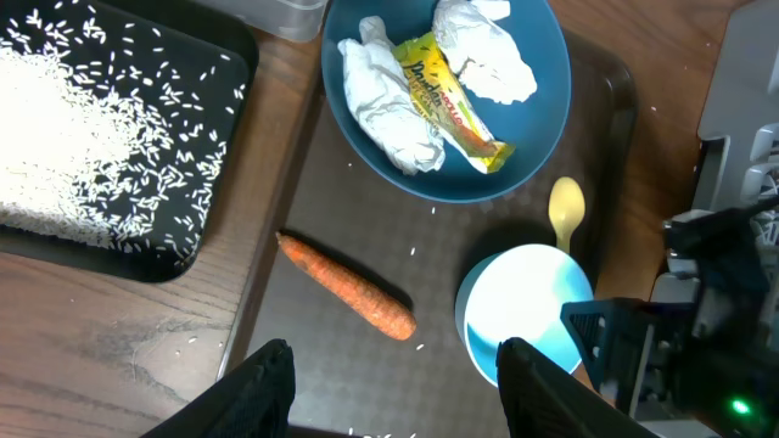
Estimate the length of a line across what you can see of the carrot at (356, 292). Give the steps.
True size ≈ 12.9 cm
Opposite edges: (277, 236), (412, 332)
Apparent size = √((412 − 277)² + (332 − 236)²) = 166 px
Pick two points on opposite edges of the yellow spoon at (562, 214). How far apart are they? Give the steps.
True size ≈ 3.4 cm
Opposite edges: (549, 214), (583, 214)
Apparent size = 583 − 549 = 34 px
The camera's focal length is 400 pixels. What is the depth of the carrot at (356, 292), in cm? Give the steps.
Distance = focal length × true size / apparent size = 400 × 12.9 / 166 = 31.1 cm
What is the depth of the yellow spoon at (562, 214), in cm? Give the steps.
Distance = focal length × true size / apparent size = 400 × 3.4 / 34 = 40.0 cm
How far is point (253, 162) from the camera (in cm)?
30.6
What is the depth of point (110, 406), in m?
0.28
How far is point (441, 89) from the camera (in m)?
0.33
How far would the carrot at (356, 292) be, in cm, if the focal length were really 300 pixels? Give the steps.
Distance = focal length × true size / apparent size = 300 × 12.9 / 166 = 23.3 cm
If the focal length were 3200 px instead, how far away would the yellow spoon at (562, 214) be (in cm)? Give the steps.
Distance = focal length × true size / apparent size = 3200 × 3.4 / 34 = 320.0 cm
